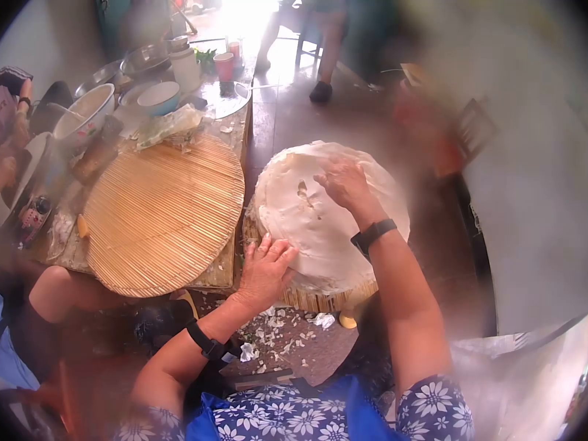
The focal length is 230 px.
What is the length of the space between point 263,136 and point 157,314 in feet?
3.46

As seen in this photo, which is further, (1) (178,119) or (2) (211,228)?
(1) (178,119)

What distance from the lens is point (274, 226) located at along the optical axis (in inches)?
18.32

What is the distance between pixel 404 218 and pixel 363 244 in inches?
7.78

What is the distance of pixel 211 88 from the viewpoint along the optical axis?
62.5 cm

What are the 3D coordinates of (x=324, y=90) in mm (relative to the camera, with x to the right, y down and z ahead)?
(209, -890, 1347)

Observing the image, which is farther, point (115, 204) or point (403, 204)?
point (403, 204)

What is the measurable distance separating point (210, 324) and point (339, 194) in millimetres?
321

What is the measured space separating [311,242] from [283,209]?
0.09 m

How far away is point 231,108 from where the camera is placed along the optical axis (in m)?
0.57

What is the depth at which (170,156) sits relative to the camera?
1.566 feet

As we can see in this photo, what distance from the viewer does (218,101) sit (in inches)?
23.24

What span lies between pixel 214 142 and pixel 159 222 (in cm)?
23.0

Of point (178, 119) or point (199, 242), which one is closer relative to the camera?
point (199, 242)

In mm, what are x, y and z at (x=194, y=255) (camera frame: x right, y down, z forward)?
(-182, 64, 379)

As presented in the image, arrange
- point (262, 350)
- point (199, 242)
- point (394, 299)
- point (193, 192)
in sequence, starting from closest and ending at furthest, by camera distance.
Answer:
point (394, 299)
point (199, 242)
point (193, 192)
point (262, 350)

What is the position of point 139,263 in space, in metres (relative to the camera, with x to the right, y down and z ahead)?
(-0.295, 0.083, 0.352)

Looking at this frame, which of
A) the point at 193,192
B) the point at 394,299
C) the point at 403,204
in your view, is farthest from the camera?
the point at 403,204

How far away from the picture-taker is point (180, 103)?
558mm

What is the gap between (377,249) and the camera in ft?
1.10

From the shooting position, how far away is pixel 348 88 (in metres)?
1.48

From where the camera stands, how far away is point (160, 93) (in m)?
0.49

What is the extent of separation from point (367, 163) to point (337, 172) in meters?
0.17
